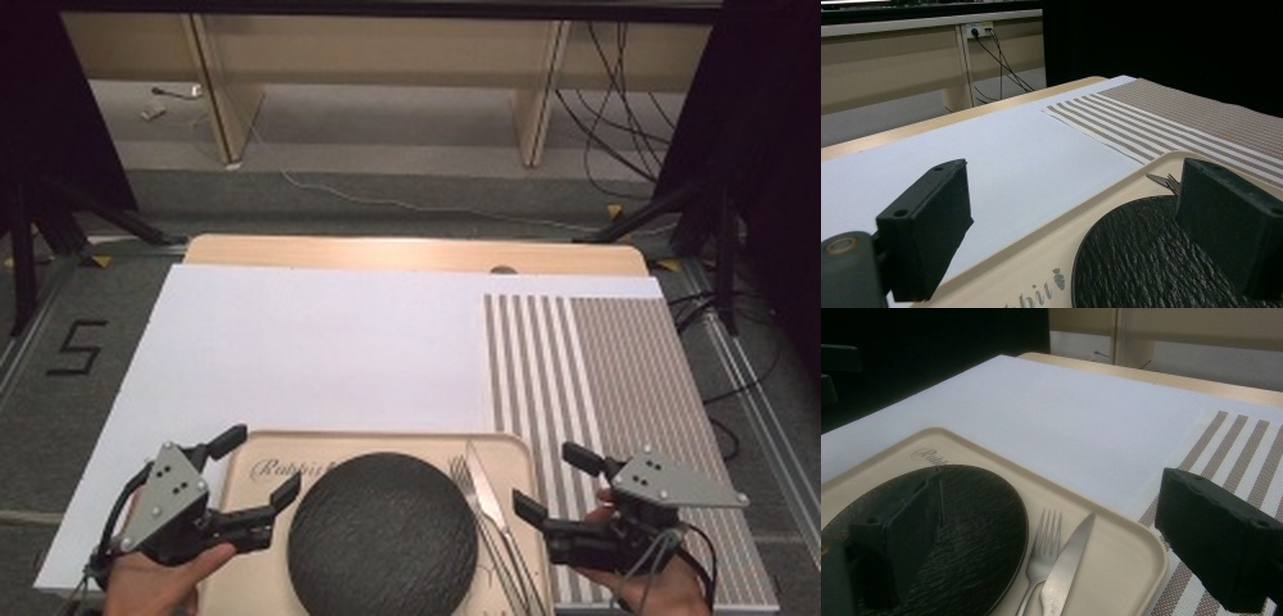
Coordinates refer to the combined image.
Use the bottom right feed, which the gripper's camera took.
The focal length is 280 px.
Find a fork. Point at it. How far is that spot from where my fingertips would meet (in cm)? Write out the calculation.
Where the fingertips would meet: pixel (1045, 478), depth ≈ 11.2 cm
Fork: pixel (1041, 549), depth ≈ 25.0 cm
Ahead = object depth - fingertip depth = 25.0 - 11.2 = 13.8 cm
Right of the fingertips ≈ 0.7 cm
Down from the fingertips ≈ 7.2 cm
Distance = √(ahead² + right² + down²) = √(13.8² + 0.7² + 7.2²) = 15.6 cm
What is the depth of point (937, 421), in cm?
47.6
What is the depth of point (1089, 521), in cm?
26.6
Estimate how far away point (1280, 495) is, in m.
0.267
